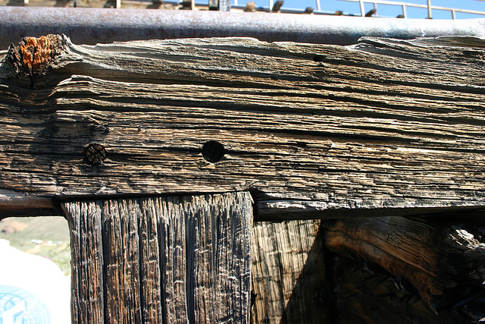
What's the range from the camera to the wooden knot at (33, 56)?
52.8cm.
